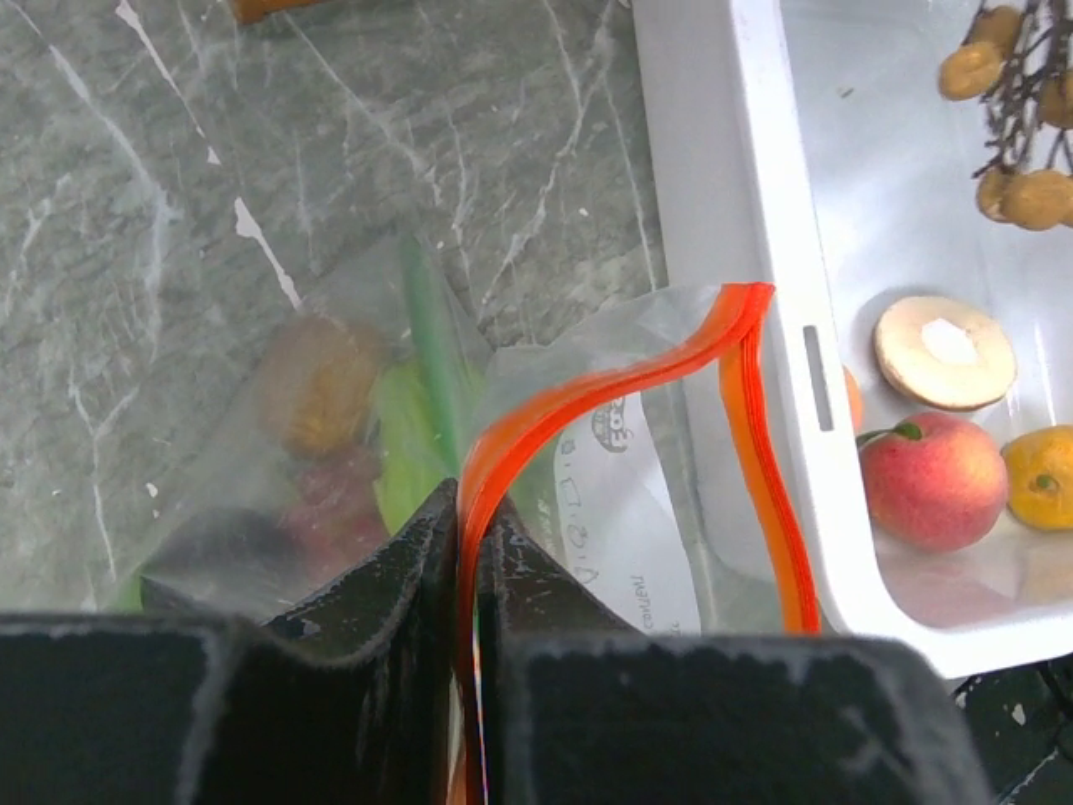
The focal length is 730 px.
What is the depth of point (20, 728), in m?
0.032
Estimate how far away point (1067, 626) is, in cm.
26.1
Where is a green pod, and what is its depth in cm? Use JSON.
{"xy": [414, 421], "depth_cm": 35.9}
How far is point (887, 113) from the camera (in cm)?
46.3
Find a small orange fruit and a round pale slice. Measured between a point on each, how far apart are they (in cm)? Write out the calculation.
Small orange fruit: at (1065, 478), depth: about 39.6 cm
Round pale slice: at (943, 353), depth: about 40.2 cm
Difference across the image: about 9.6 cm
Depth difference = 40.2 - 39.6 = 0.6 cm
Straight-line distance = sqrt(difference across the image^2 + depth difference^2) = sqrt(9.6^2 + 0.6^2) = 9.6 cm
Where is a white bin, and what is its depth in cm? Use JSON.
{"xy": [706, 202], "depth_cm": 33.3}
